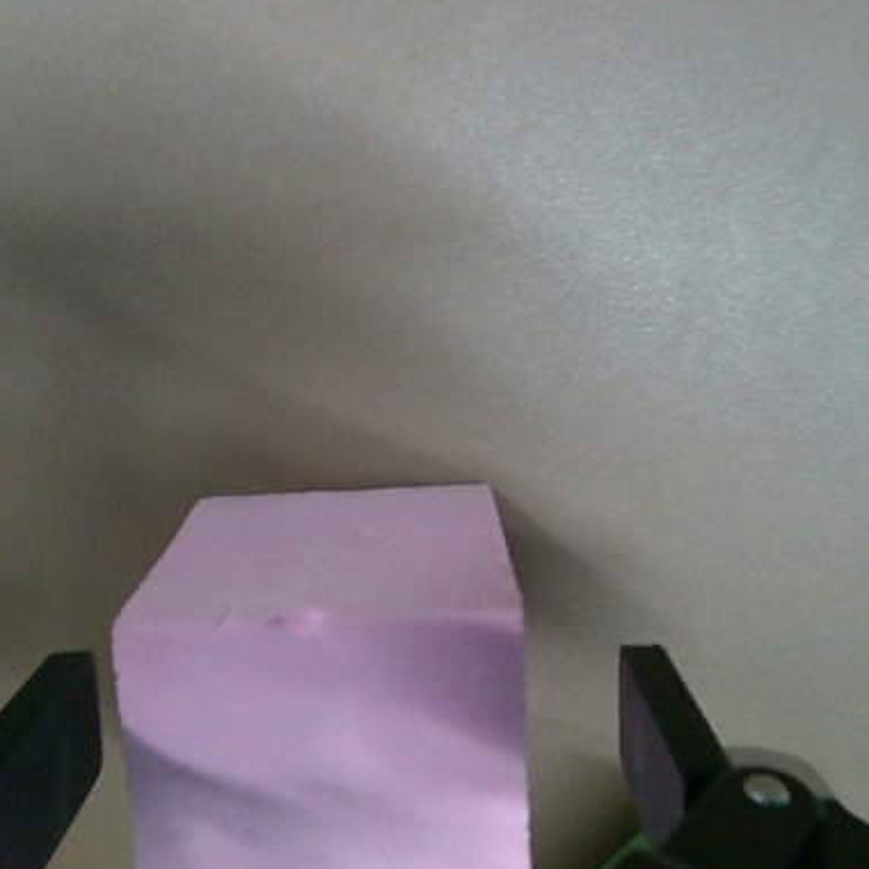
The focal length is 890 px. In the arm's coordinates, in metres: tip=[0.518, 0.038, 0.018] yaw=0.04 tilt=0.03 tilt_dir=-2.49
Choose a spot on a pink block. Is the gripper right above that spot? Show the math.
Pink block: at (321, 700)
Where the gripper would land: (361, 659)
Gap right in the image ≈ -0.003 m
Gap up in the image ≈ 0.012 m (measured parallel to the ground, though from here the point appears below the landing spot)
Image right, in the arm's axes = (cos(yaw), sin(yaw)) = (cos(0.04), sin(0.04)) = (0.999, 0.040)
Image up, in the arm's axes = (-sin(yaw), cos(yaw)) = (-0.040, 0.999)
Move = gap right × image right + gap up × image up = -0.003 × (0.999, 0.040) + 0.012 × (-0.040, 0.999) = (-0.003, 0.012) m
Target = tip + move = (0.518, 0.038) + (-0.003, 0.012) = (0.515, 0.050) m
Length of the move = √((-0.003)² + 0.012²) = 0.012 m
Lined up (within 0.02 m)? 0.012 < 0.02, so yes
